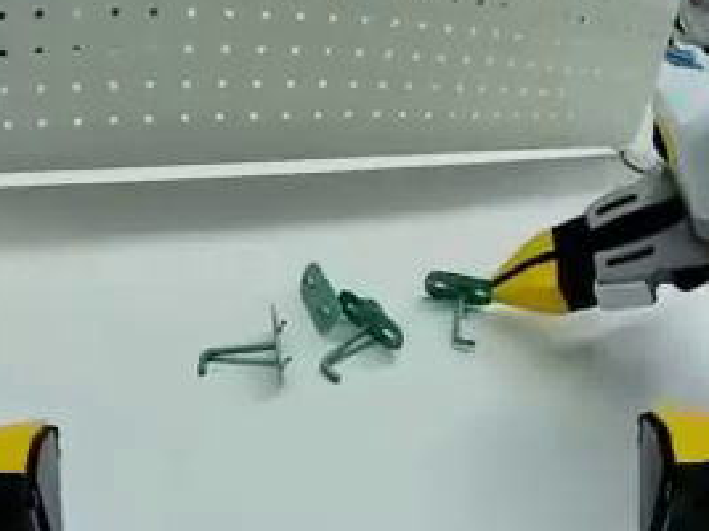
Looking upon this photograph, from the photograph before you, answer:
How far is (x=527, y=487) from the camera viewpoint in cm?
24.4

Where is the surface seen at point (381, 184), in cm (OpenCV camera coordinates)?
(2.2, -6.5, 45.3)

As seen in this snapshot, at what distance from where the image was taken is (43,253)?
30.8cm

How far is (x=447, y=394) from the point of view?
0.286m

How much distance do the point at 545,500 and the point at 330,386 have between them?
120mm

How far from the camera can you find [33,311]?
27.0 cm

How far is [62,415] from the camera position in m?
0.227

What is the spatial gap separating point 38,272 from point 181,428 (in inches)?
5.44

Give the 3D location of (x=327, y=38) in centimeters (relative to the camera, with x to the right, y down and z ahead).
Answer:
(-1.9, -16.3, 38.2)

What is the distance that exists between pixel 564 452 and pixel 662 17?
50.2 cm

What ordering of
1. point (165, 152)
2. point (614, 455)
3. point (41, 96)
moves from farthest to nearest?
point (165, 152), point (41, 96), point (614, 455)

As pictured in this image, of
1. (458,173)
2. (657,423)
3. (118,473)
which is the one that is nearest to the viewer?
(657,423)

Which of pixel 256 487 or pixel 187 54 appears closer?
pixel 256 487

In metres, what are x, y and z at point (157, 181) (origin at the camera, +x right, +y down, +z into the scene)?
(-0.146, -0.059, 0.395)

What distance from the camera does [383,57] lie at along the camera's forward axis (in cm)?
41.0

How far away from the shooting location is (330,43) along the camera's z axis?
1.264 ft

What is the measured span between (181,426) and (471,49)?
14.47 inches

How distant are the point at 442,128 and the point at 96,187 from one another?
0.958ft

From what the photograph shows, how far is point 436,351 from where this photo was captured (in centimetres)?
31.1

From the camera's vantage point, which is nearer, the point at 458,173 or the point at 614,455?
the point at 614,455

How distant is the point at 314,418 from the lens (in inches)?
10.26

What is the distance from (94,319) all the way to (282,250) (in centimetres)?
13.1

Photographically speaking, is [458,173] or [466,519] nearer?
[466,519]
